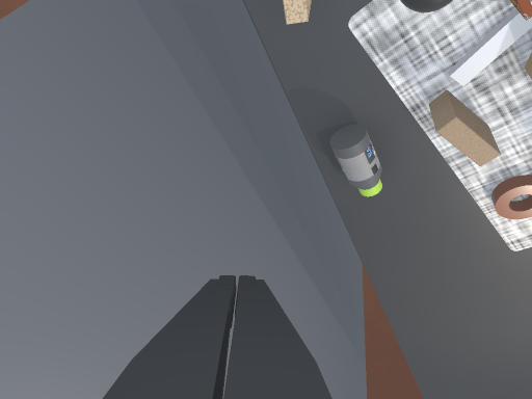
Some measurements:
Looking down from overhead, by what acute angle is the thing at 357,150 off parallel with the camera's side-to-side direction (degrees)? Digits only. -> 62
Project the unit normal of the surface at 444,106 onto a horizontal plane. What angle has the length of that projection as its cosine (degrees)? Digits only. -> 0
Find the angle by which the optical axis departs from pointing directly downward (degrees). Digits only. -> 47
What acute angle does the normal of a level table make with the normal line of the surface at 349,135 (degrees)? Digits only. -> 90
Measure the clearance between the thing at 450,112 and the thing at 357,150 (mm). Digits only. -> 70
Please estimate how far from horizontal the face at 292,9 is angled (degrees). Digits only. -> 0
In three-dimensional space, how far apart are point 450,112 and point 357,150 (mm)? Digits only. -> 101
